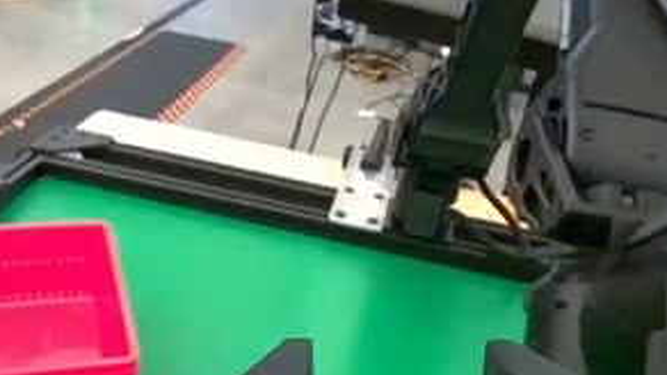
Prompt: distance camera the table at (357, 321)
In cm, please. A rough figure will do. Answer in JSON.
Response: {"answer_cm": 58}

Prompt: How far off is pixel (492, 241) from whoever took this picture? In cm, please. A rough figure will do. Answer in JSON.
Response: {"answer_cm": 69}

Prompt: What distance separates the table at (357, 321) from pixel (3, 136)? In cm, please. A rough figure will do. Answer in JSON.
Response: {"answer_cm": 248}

Prompt: I'd like to know the distance between pixel (330, 202) and pixel (405, 280). In cm, please. A rough figure will do. Answer in JSON.
Response: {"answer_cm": 13}

